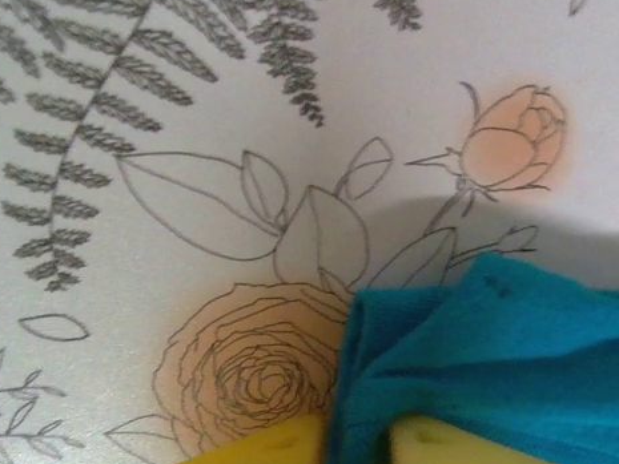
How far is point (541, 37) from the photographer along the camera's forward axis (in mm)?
78

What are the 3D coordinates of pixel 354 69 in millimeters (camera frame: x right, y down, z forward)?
(7, -23, 76)

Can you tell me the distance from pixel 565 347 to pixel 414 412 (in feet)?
0.099

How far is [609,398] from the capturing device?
0.295ft

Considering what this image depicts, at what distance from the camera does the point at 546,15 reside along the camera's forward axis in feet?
0.254

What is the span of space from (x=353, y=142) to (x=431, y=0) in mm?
23

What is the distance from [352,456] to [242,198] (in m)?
0.047

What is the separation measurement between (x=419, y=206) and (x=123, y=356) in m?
0.053

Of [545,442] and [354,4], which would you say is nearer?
[354,4]

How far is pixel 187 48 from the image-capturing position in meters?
0.071

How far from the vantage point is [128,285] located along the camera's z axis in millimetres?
80

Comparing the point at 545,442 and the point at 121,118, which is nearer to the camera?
the point at 121,118

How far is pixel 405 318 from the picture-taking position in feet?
0.285

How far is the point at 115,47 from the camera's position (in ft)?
0.230

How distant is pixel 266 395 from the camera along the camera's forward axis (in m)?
0.090

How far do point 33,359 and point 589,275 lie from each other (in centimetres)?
9.6

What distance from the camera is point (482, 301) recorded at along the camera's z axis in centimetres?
8.6

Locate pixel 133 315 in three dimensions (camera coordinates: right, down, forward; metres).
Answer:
(-0.027, 0.013, 0.082)

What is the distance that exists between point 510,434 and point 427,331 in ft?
0.085

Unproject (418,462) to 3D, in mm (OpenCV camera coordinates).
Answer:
(15, 32, 70)
